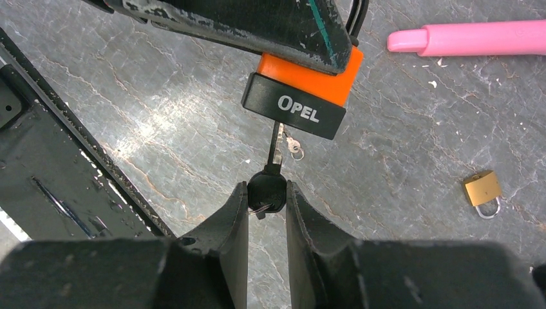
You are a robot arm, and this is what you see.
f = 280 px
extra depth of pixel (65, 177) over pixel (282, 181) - 7.2 in.
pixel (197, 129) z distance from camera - 12.5 in.
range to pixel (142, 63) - 12.2 in.
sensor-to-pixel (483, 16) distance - 12.3 in.
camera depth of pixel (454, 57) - 12.5 in.
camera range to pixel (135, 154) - 12.6 in.
